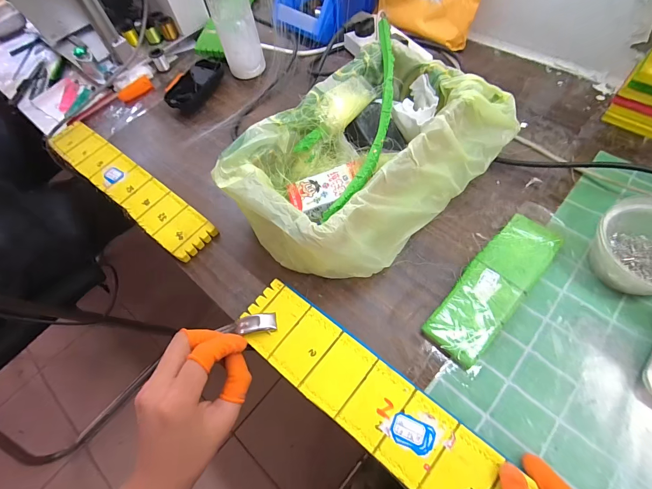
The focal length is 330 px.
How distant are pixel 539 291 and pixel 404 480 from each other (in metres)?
0.225

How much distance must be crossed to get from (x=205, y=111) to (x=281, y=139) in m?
0.261

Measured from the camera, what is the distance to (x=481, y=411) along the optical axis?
0.961ft

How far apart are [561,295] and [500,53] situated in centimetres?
42.3

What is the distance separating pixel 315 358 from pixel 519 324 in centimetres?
20.6

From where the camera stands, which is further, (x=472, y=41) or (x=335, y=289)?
(x=472, y=41)

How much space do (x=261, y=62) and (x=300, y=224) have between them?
0.411m

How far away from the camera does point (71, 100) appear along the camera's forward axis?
22.20 inches

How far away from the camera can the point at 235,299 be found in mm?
365

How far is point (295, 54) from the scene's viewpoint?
55.8 cm

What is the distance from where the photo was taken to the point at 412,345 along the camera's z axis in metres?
0.327

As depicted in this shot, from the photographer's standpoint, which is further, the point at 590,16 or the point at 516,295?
the point at 590,16

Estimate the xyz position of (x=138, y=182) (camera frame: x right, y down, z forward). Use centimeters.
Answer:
(-25.8, -8.5, 45.2)

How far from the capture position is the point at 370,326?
1.116ft

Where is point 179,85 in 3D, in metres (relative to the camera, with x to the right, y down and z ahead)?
(-0.237, -0.257, 0.529)

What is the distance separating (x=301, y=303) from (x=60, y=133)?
1.623ft

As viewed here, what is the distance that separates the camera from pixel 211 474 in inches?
33.43

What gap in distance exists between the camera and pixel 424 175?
1.126 ft

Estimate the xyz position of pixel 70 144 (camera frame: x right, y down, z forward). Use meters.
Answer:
(-0.390, -0.153, 0.502)

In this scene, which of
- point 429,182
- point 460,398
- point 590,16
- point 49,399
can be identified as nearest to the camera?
point 460,398

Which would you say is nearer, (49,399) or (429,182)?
(429,182)

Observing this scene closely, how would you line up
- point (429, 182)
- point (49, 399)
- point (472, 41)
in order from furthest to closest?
point (49, 399) → point (472, 41) → point (429, 182)

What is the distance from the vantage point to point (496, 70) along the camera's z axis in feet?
1.695
